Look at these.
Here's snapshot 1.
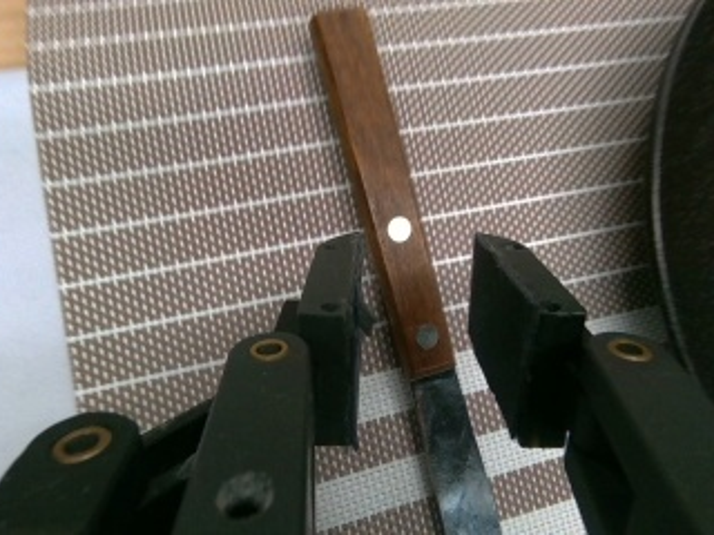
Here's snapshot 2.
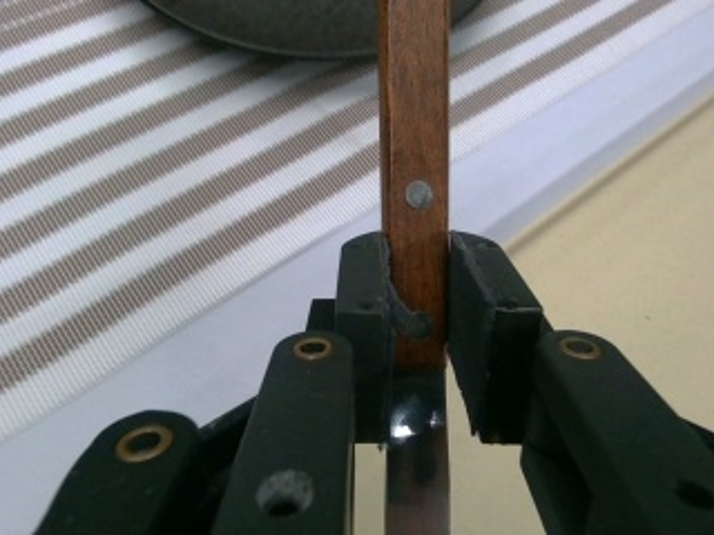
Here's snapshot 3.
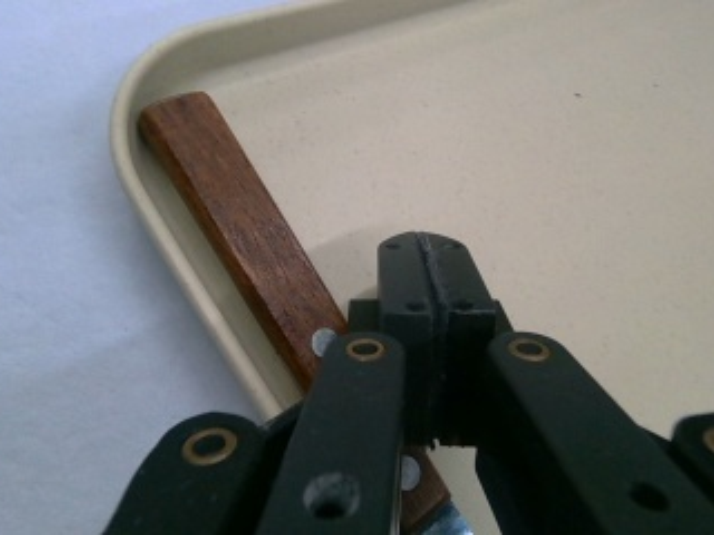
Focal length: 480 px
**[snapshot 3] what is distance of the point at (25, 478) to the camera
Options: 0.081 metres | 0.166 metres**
0.081 metres

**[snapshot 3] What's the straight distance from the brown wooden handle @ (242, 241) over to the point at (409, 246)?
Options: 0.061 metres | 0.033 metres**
0.033 metres

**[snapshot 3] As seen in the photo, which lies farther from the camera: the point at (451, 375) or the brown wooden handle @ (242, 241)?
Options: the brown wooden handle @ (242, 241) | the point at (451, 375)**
the brown wooden handle @ (242, 241)

